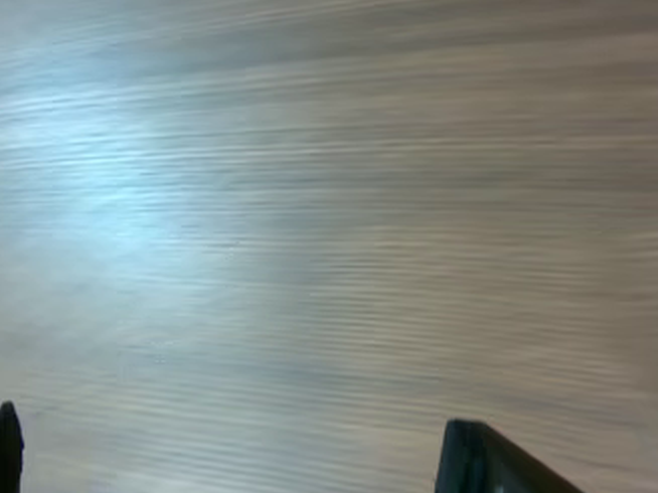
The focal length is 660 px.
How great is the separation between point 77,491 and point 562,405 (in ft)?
0.567

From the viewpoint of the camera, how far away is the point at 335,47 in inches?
7.75

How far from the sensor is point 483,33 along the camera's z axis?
0.184 metres

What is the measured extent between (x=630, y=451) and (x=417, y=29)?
12.6 centimetres

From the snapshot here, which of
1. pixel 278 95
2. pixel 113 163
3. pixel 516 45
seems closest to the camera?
pixel 516 45

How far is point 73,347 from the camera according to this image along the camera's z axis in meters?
0.235

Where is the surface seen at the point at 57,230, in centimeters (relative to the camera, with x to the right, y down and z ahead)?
(-10.2, -0.6, 23.4)

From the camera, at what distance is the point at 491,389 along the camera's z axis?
19.1 centimetres

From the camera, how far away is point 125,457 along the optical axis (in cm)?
23.2

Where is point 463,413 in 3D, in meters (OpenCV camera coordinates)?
(0.037, 0.047, 0.194)

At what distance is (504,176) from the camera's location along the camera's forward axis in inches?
7.31

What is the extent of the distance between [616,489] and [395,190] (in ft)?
0.319

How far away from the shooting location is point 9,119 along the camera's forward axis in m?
0.238

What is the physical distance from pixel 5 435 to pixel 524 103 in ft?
0.498

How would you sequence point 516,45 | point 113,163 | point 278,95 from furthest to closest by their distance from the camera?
point 113,163
point 278,95
point 516,45

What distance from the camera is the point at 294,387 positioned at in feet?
0.687

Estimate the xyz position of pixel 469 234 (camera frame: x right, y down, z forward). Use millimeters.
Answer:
(39, -4, 189)

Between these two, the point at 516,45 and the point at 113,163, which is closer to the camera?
the point at 516,45

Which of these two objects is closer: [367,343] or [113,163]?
[367,343]

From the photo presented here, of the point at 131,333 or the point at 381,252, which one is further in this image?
the point at 131,333

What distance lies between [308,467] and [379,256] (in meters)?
0.071

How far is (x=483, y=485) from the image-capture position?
3.45 inches

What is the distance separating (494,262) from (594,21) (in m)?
0.068
